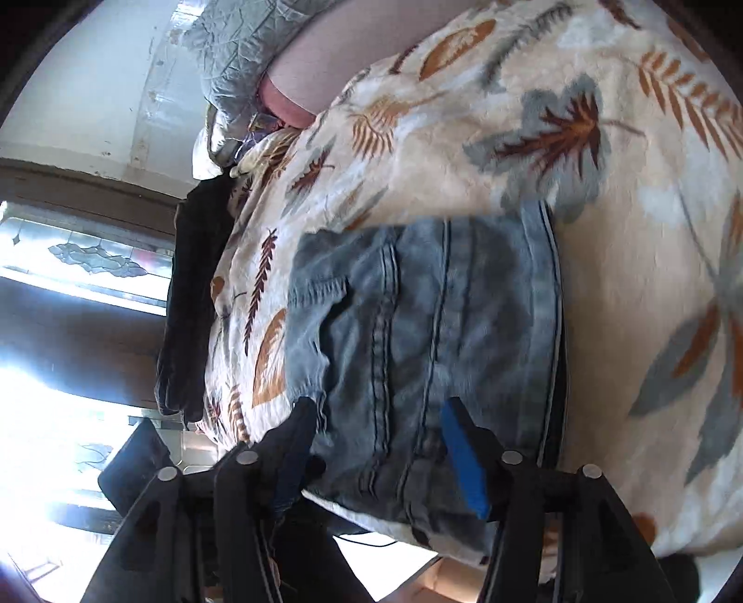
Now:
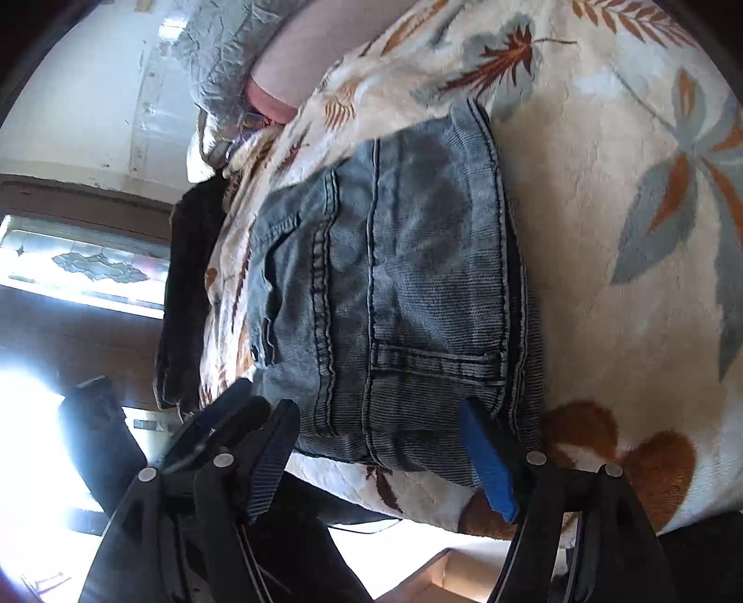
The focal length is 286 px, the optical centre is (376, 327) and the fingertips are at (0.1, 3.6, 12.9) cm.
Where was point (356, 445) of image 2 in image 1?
[396, 510]
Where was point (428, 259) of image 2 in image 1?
[489, 369]
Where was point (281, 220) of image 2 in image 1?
[326, 280]
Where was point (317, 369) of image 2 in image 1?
[373, 444]
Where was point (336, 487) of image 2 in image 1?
[369, 525]
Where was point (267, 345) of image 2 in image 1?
[320, 416]
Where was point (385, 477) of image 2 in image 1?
[424, 533]
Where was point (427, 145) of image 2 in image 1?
[498, 245]
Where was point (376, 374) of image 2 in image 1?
[418, 455]
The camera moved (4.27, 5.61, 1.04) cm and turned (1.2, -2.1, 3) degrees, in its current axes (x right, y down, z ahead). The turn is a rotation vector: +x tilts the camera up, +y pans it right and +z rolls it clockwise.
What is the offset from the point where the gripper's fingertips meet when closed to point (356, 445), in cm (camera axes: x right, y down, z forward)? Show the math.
In image 1: (396, 510)
Lens distortion: too large to triangulate
Depth by eye: about 13.6 cm
Right of the camera: about -1.0 cm
Down from the camera: about 6.0 cm
From the fingertips = (right, down, depth) - fingertips = (-1.0, 6.0, 13.6) - (0.1, 3.6, 12.9) = (-1.1, 2.4, 0.7) cm
Between the fingers? no
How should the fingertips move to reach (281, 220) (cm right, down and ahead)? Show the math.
In image 1: (326, 280)
Lens distortion: too large to triangulate
Depth by eye: about 20.4 cm
Right of the camera: about -7.4 cm
Down from the camera: about -8.4 cm
From the fingertips = (right, down, depth) - fingertips = (-7.4, -8.4, 20.4) - (0.1, 3.6, 12.9) = (-7.5, -12.0, 7.5) cm
Between the fingers? no
